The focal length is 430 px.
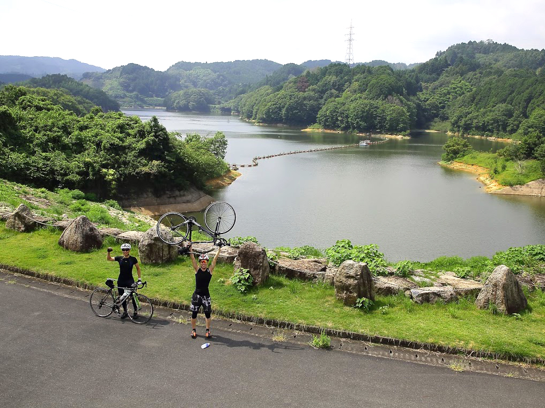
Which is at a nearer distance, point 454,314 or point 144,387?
point 144,387

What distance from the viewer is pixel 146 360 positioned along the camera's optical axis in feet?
28.1

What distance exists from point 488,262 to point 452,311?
6.28 metres

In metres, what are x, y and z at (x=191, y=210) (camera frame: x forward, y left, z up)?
(43.64, 8.25, -0.63)

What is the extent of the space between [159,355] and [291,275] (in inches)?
189

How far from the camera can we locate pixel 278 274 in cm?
1253

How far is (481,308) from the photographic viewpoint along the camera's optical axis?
10.9 meters

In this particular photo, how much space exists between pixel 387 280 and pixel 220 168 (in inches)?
1817

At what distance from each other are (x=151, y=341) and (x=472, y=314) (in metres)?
7.66

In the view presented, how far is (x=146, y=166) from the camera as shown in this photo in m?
41.5

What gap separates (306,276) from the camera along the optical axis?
1234 cm

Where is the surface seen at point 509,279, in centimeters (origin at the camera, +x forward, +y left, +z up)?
(1073, -584, -186)

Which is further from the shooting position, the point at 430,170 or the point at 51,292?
the point at 430,170

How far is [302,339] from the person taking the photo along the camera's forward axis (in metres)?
9.72

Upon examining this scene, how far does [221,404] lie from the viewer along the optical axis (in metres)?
7.40

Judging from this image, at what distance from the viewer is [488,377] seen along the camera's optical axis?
28.0 ft

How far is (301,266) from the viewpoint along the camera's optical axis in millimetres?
12874

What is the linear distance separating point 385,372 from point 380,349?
88 centimetres

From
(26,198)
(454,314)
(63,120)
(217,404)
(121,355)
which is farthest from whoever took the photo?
(63,120)

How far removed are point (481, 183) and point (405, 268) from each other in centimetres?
5263

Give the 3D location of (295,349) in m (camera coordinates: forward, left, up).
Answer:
(9.30, -0.49, -3.15)

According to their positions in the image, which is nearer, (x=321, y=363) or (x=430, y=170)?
(x=321, y=363)

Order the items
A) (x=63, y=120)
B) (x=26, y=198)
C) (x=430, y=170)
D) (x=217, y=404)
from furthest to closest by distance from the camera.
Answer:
1. (x=430, y=170)
2. (x=63, y=120)
3. (x=26, y=198)
4. (x=217, y=404)
